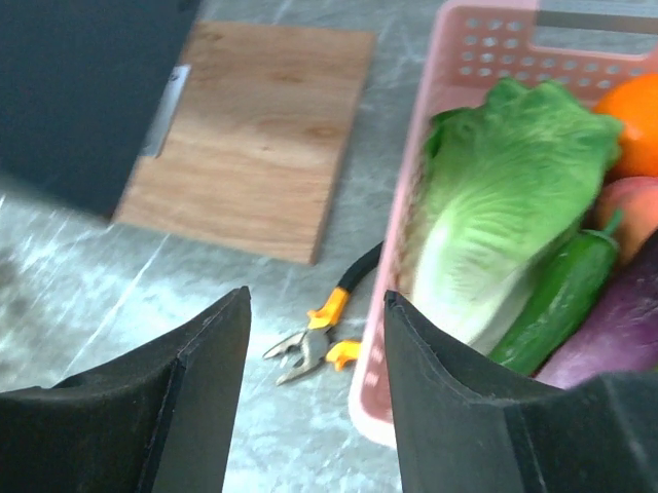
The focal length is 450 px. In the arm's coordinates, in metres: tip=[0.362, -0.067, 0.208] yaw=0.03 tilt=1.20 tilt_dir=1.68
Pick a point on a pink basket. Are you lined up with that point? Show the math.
Pink basket: pixel (371, 401)
Spot straight below the gripper: (361, 336)
Error right in the picture ~ 0.004 m
Error up in the picture ~ -0.034 m
Picture right, in the arm's axes = (cos(yaw), sin(yaw)) = (cos(0.03), sin(0.03)) = (1.000, 0.030)
Picture up, in the arm's axes = (-sin(yaw), cos(yaw)) = (-0.030, 1.000)
Move = error right * picture right + error up * picture up = 0.004 * (1.000, 0.030) + (-0.034) * (-0.030, 1.000) = (0.005, -0.034) m
Target = tip + move = (0.362, -0.067) + (0.005, -0.034) = (0.367, -0.101) m
Length of the move = sqrt(0.005**2 + (-0.034)**2) = 0.034 m
Lined up (within 0.02 m)? 0.034 >= 0.02, so no
